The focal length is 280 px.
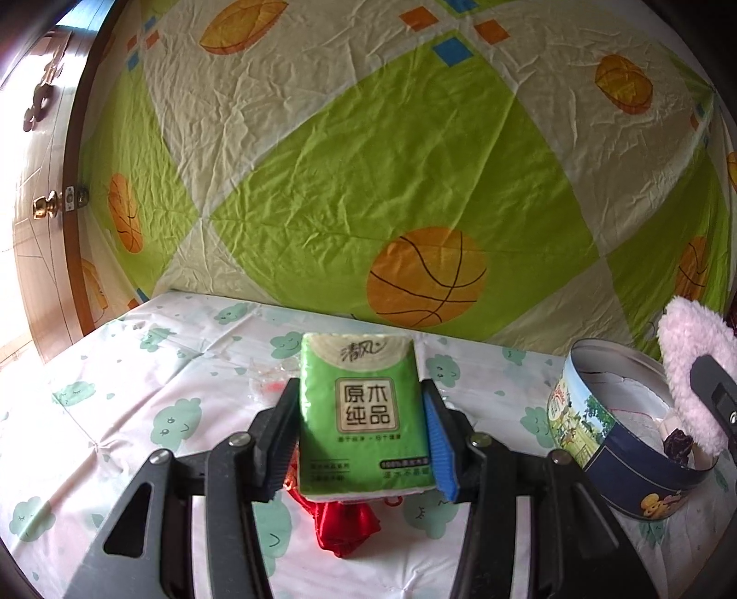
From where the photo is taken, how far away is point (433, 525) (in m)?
0.145

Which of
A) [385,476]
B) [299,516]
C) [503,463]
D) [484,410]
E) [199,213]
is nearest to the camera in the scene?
[503,463]

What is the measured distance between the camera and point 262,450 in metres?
0.072

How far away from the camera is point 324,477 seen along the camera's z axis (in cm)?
8.5

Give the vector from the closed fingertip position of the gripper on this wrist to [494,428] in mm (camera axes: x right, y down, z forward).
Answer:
(130, 74, 104)

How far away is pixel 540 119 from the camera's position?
0.219 metres

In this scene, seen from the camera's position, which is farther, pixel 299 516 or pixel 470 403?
pixel 470 403

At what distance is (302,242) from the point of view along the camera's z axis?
33.8cm

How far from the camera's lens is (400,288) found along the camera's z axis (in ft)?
1.152

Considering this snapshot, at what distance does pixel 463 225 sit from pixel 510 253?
0.070 m

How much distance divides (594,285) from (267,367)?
18.18 inches

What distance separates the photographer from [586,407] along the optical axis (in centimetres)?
17.9

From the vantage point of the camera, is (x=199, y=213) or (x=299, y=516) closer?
(x=299, y=516)

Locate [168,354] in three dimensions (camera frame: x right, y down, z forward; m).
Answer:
(-0.228, 0.047, 0.276)

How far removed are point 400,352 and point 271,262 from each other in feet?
0.957

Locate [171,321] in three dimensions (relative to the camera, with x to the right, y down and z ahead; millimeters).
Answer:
(-277, 9, 346)

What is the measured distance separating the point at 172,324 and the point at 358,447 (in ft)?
1.205

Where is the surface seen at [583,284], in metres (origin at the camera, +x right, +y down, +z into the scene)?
(0.324, -0.044, 0.312)

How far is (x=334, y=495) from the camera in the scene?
83 mm

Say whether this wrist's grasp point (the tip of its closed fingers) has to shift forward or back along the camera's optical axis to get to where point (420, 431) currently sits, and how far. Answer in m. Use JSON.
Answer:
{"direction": "back", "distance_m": 0.033}

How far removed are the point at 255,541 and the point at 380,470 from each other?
0.052 m

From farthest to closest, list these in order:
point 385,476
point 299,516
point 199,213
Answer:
point 199,213 → point 299,516 → point 385,476

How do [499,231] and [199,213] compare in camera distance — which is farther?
[199,213]

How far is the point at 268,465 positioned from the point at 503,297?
0.354 m

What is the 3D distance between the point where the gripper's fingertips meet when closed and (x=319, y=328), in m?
0.258

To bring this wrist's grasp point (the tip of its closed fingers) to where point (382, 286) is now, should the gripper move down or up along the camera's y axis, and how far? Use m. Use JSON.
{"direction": "up", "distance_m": 0.070}

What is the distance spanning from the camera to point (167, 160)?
0.310 metres
